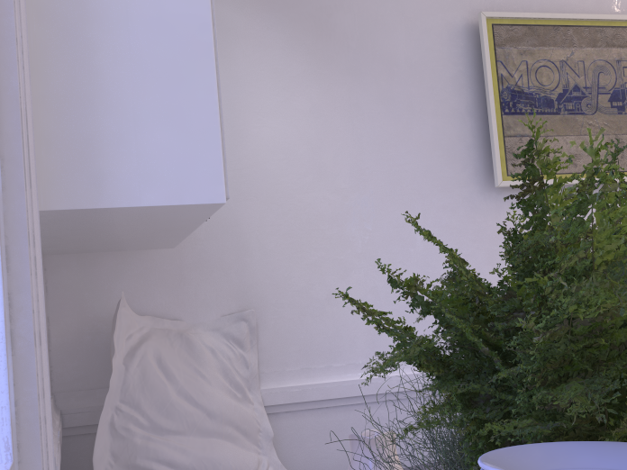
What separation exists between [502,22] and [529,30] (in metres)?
0.11

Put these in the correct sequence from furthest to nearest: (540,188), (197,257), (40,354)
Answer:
(197,257) → (40,354) → (540,188)

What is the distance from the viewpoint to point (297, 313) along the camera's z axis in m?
2.63

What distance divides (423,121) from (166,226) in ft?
4.15

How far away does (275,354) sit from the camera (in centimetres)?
259

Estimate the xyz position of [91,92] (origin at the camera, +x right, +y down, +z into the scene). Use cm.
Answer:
(-44, -28, 158)

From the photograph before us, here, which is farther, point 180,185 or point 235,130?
point 235,130

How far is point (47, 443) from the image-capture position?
135 cm

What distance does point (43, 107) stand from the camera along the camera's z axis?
5.09ft

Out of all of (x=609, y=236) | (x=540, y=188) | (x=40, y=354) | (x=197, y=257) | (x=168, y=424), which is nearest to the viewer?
(x=609, y=236)

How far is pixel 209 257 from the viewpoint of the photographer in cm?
257

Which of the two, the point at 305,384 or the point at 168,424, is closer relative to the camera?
the point at 168,424

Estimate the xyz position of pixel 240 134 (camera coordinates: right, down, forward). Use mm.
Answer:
(-241, -332, 2653)

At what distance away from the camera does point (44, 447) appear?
1317 millimetres

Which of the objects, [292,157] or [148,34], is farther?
[292,157]

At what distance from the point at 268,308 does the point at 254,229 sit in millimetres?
264

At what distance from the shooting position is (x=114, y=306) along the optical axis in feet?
8.07

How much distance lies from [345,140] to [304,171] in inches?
7.4

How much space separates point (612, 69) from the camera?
3044mm

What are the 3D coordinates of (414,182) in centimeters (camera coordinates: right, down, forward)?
(35, -18, 282)

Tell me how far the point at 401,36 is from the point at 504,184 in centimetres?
64

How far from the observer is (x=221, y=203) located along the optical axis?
1.63m

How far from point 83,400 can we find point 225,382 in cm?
44
